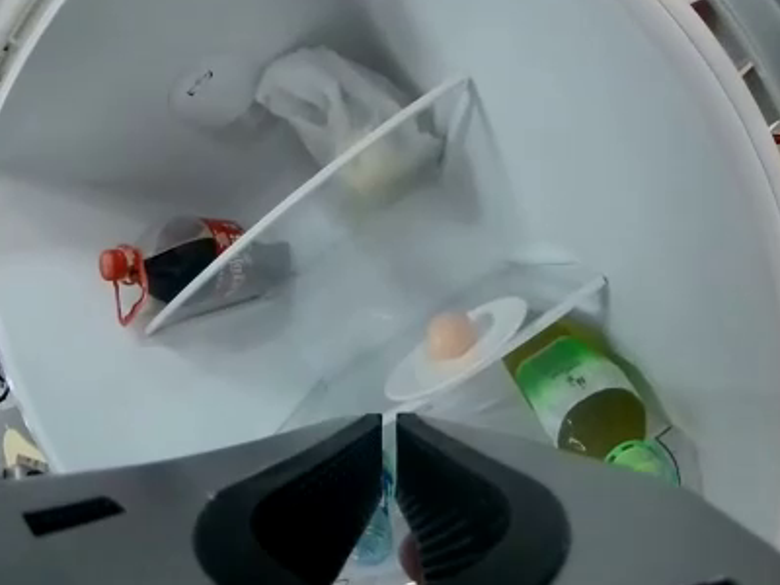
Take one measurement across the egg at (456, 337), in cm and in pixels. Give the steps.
Actual size ≈ 4.3 cm
Opposite edges: (428, 337), (476, 337)
Size in pixels = 476 - 428 = 48 px
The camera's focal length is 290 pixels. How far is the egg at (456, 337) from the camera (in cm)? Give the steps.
Distance from the camera = focal length · actual size / size in pixels = 290 · 4.3 / 48 = 26.0 cm
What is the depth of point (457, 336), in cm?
25.0
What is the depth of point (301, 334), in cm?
54.1
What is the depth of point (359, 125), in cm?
32.2
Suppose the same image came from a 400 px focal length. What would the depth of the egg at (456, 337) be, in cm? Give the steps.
Distance from the camera = focal length · actual size / size in pixels = 400 · 4.3 / 48 = 35.8 cm
